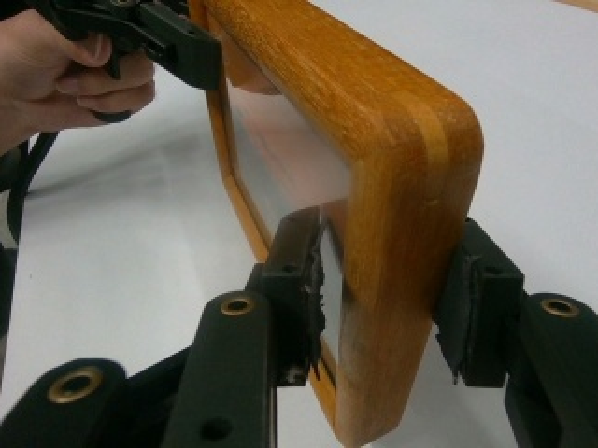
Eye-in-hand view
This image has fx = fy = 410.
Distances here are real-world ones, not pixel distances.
How long would a straight line from the spot at x=27, y=228 to the spot at x=494, y=105 be? A rough figure will do. -> Just about 0.36 metres.
How long would a straight line from the spot at x=441, y=238 to the spot at x=507, y=342 be? A rough figure will do. -> Just about 0.02 metres.
How long would a straight line from the spot at x=318, y=103 to the spot at x=58, y=307 be? A rough figure will do. -> Just about 0.24 metres.
What's the distance from my viewpoint to the spot at x=58, y=307? A rough figure will do. -> Approximately 0.26 metres.
Can you tell me whether the spot at x=27, y=228 or the spot at x=441, y=238 is closer to the camera? -> Closer: the spot at x=441, y=238
From where this photo was taken, how far away is the spot at x=408, y=198? A rough figure will do. -> It's roughly 0.06 metres from the lens.
Looking at this photo, what's the depth of the spot at x=318, y=103? A rough figure will do. -> It's roughly 0.07 metres from the lens.
